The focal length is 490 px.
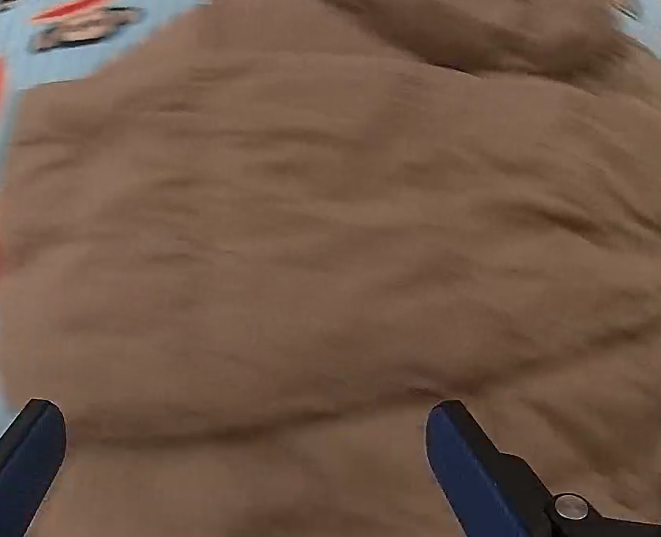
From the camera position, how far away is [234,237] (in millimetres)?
192

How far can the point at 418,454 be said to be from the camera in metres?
0.173

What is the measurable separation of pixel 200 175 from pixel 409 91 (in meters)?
0.108

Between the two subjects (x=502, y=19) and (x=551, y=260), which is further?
(x=502, y=19)

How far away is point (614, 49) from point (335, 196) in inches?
10.10

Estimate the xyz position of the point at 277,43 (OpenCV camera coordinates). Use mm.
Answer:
(-24, -115, 231)

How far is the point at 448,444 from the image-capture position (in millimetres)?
100

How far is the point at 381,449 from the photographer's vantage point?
0.173 meters

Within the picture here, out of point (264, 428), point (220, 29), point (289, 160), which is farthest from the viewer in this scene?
point (220, 29)

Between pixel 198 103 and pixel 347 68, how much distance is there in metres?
0.074

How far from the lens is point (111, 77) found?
21.9 centimetres

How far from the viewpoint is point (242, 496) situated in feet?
0.525

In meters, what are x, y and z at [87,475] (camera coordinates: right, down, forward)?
(-0.090, 0.081, 0.158)

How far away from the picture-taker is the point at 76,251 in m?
0.184

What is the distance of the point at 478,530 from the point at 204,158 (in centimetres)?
17.1

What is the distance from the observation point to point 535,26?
0.866 feet

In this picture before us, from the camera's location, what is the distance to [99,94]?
0.208 meters

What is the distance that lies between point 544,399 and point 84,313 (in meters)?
0.193

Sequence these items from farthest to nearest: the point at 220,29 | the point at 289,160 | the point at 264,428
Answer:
the point at 220,29, the point at 289,160, the point at 264,428

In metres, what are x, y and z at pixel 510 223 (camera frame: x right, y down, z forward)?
(0.078, -0.019, 0.200)

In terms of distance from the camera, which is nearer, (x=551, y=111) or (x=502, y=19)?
(x=551, y=111)

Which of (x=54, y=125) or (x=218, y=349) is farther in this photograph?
(x=54, y=125)

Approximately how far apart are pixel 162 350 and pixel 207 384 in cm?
2.2
